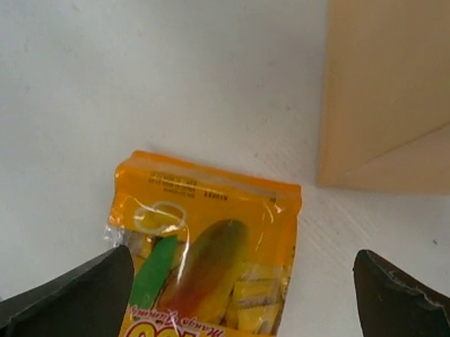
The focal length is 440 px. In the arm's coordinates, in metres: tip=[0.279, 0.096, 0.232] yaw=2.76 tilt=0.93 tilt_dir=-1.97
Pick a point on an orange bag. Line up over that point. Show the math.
Orange bag: pixel (209, 233)
Spot straight below the gripper: (247, 243)
Error right in the image ≈ -0.026 m
Error up in the image ≈ 0.007 m
Image right, in the arm's axes = (cos(yaw), sin(yaw)) = (cos(2.76), sin(2.76)) = (-0.928, 0.372)
Image up, in the arm's axes = (-sin(yaw), cos(yaw)) = (-0.372, -0.928)
Move = error right * image right + error up * image up = -0.026 * (-0.928, 0.372) + 0.007 * (-0.372, -0.928) = (0.022, -0.016) m
Target = tip + move = (0.279, 0.096) + (0.022, -0.016) = (0.301, 0.080) m
Length of the move = sqrt(0.022^2 + (-0.016)^2) = 0.027 m
Lined up before the move (within 0.02 m)? 0.027 >= 0.02, so no
